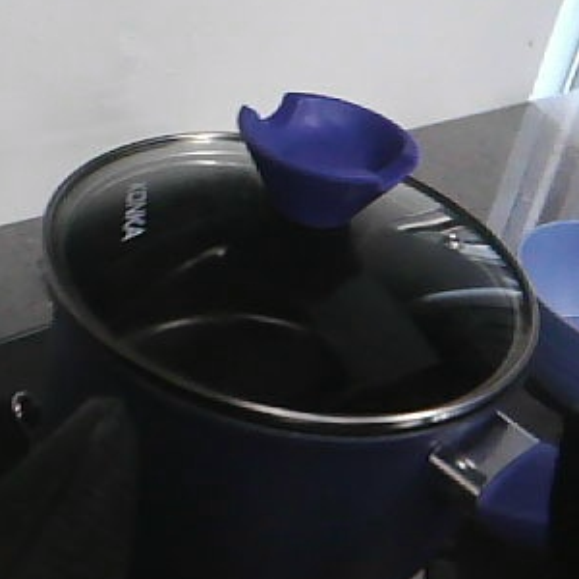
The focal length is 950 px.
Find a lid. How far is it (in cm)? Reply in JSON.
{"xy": [134, 242], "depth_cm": 30.4}
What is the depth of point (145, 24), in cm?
56.4
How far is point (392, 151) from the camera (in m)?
0.311
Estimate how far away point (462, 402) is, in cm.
26.3
